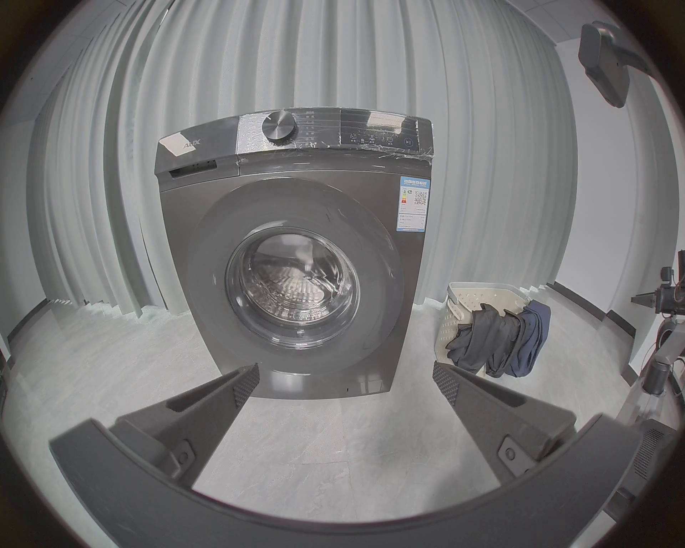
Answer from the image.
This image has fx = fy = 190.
Of the dark grey garment @ 484,334 and the surface at 448,280, the one farther from the camera is the surface at 448,280.
The camera sees the surface at 287,391 at a depth of 55.3 centimeters.
Looking through the camera, the surface at 480,269 is about 115.5 centimeters away.
The dark grey garment @ 484,334 and the surface at 448,280 sit about 68.2 centimeters from each other.
